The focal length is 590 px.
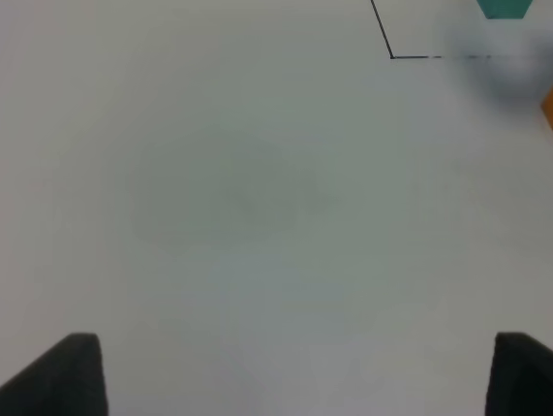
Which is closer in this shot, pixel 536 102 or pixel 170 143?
pixel 170 143

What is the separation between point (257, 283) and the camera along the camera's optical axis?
388 mm

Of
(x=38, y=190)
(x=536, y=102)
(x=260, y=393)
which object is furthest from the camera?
(x=536, y=102)

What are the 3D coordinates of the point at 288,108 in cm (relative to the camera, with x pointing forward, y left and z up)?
(47.8, -0.9, 8.1)

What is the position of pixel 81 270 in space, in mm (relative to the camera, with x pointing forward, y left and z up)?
(381, 125, -40)

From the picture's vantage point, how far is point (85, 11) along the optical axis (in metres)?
0.517

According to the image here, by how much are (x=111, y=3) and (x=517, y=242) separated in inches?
15.49

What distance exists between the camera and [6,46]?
48.4 cm

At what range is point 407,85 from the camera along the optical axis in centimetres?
50.7

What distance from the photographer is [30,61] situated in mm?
477

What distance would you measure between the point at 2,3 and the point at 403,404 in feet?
1.493

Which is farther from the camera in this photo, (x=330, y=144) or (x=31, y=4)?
(x=31, y=4)

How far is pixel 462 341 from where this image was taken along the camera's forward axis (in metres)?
0.379

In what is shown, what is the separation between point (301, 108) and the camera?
479mm

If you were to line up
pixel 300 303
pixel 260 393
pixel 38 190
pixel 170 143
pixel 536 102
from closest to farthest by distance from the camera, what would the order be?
pixel 260 393 < pixel 300 303 < pixel 38 190 < pixel 170 143 < pixel 536 102

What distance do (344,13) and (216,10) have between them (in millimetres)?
119

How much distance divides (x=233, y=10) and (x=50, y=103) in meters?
0.186

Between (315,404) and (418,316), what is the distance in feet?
0.303

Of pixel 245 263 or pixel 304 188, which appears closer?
pixel 245 263

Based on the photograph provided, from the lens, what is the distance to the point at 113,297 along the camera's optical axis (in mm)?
372

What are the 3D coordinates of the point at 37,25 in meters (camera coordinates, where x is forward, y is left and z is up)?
(0.501, 0.200, 0.152)

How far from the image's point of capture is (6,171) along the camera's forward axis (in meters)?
0.417

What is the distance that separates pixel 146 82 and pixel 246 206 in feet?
0.463
